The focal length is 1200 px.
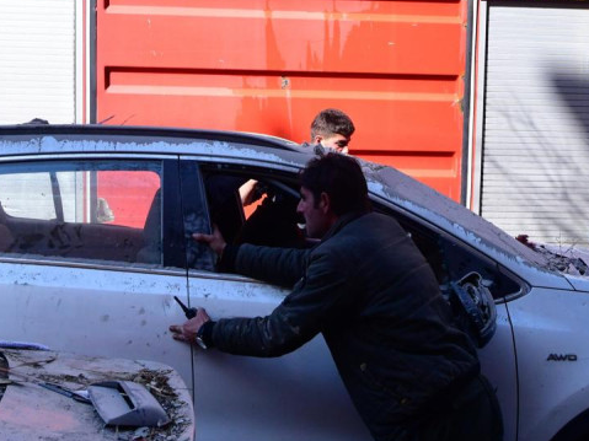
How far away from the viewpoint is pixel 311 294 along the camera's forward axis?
12.1 ft

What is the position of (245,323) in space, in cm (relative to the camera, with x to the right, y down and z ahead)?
(-15, 33, 382)

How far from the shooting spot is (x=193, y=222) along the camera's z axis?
4.28 m

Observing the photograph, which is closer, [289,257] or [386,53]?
[289,257]

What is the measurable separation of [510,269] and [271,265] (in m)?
0.87

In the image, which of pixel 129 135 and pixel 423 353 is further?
pixel 129 135

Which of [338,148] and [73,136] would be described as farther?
[338,148]

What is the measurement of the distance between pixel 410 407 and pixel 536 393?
0.71 metres

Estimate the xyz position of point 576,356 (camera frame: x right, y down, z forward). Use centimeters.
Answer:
(98, 48, 413)

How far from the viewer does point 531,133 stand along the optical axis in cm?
724

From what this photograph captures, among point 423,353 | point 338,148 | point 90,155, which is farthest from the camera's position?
point 338,148

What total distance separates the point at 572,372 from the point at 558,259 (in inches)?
27.4

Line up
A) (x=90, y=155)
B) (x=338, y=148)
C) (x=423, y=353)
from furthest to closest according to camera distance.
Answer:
(x=338, y=148), (x=90, y=155), (x=423, y=353)

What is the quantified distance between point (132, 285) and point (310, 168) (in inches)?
30.2

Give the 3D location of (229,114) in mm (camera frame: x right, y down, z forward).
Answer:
(-377, -621, 7102)

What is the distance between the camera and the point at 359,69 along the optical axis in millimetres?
7150

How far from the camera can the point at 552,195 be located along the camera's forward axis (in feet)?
23.9

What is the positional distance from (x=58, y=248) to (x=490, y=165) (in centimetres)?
356

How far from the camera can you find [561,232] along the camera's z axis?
731 cm

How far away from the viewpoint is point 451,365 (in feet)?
12.0

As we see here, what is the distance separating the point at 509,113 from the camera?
7236mm

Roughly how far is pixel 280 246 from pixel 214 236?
1.31 feet

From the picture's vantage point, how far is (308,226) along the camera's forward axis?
3922 mm
